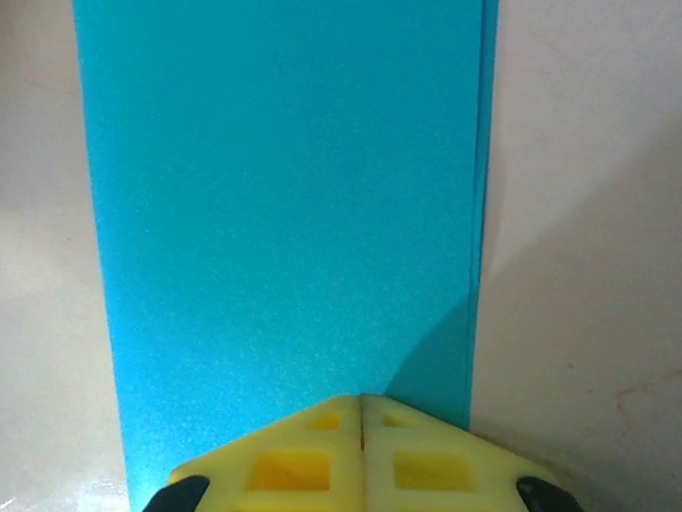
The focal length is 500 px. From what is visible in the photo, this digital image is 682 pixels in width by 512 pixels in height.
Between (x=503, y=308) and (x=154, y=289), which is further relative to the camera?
(x=154, y=289)

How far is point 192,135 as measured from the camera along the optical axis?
0.107 metres

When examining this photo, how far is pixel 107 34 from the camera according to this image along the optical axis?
0.118 m

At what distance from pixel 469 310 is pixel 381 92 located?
0.122 ft

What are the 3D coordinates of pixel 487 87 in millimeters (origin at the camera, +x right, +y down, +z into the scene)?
(21, -24, 69)

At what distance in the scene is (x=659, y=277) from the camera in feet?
0.201

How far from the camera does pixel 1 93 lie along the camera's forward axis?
0.156 meters

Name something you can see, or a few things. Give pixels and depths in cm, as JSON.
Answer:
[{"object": "paper", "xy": [285, 193], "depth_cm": 9.5}]

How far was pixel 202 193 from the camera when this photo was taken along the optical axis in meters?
0.109

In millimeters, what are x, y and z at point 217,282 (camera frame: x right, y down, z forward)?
(-27, 6, 111)

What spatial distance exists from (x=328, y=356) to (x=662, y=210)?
0.199 feet

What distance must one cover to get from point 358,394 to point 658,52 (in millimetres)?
70

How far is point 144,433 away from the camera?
0.461 ft

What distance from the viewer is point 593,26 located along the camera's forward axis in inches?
2.37

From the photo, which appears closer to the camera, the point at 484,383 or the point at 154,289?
the point at 484,383

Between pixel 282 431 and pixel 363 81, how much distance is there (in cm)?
5.7

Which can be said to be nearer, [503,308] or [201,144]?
[503,308]

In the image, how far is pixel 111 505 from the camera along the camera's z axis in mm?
164
